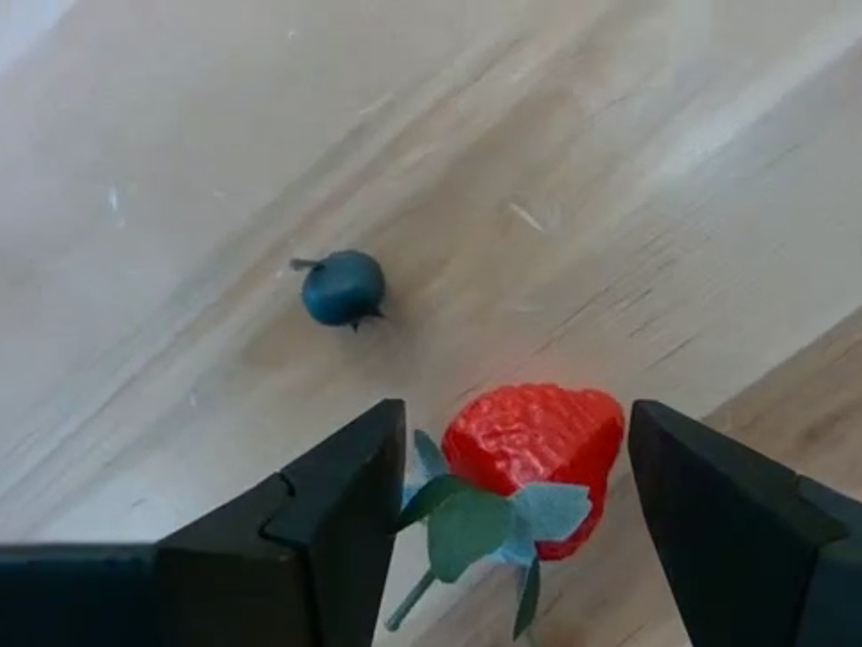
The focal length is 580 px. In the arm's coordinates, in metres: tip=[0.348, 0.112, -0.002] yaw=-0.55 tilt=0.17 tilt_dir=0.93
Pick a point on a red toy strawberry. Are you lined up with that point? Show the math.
Red toy strawberry: pixel (510, 500)
Where the gripper would land: (530, 430)
Gap right in the image ≈ -0.004 m
Gap up in the image ≈ -0.009 m
Image right, in the arm's axes = (cos(yaw), sin(yaw)) = (cos(-0.55), sin(-0.55)) = (0.853, -0.523)
Image up, in the arm's axes = (-sin(yaw), cos(yaw)) = (0.523, 0.853)
Move = gap right × image right + gap up × image up = -0.004 × (0.853, -0.523) + (-0.009) × (0.523, 0.853) = (-0.008, -0.006) m
Target = tip + move = (0.348, 0.112) + (-0.008, -0.006) = (0.340, 0.106) m
Distance to move = √((-0.008)² + (-0.006)²) = 0.010 m
Lined up (within 0.02 m)? 0.010 < 0.02, so yes
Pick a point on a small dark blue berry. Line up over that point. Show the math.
Small dark blue berry: pixel (342, 290)
Where the gripper would land: (530, 430)
Gap right in the image ≈ -0.033 m
Gap up in the image ≈ 0.027 m
Image right, in the arm's axes = (cos(yaw), sin(yaw)) = (cos(-0.55), sin(-0.55)) = (0.853, -0.523)
Image up, in the arm's axes = (-sin(yaw), cos(yaw)) = (0.523, 0.853)
Move = gap right × image right + gap up × image up = -0.033 × (0.853, -0.523) + 0.027 × (0.523, 0.853) = (-0.014, 0.040) m
Target = tip + move = (0.348, 0.112) + (-0.014, 0.040) = (0.334, 0.152) m
Distance to move = √((-0.014)² + 0.040²) = 0.042 m
Lined up before moving (within 0.02 m)? 0.042 ≥ 0.02, so no
